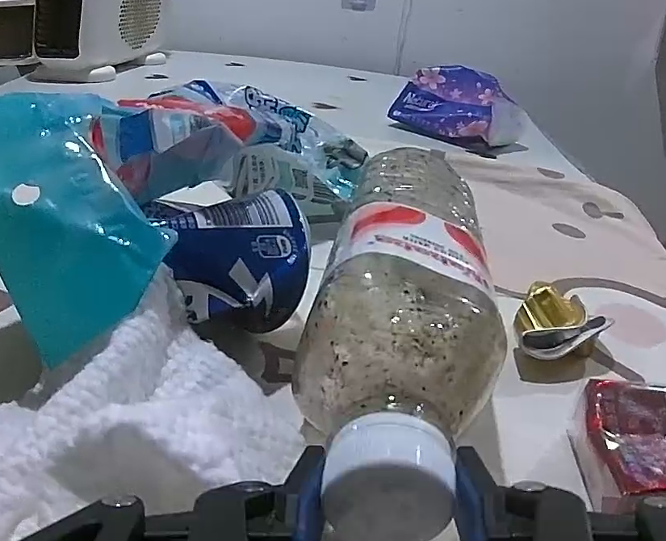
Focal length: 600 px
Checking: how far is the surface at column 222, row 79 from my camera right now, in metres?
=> Looks like 0.766 metres.
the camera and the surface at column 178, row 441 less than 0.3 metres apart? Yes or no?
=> Yes.
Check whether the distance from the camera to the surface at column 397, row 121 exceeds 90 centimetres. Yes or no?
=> No.
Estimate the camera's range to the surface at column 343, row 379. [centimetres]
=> Its depth is about 14.6 centimetres.
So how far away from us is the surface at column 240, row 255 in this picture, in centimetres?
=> It's about 21.7 centimetres away.
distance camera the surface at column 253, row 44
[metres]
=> 0.980 metres or so.
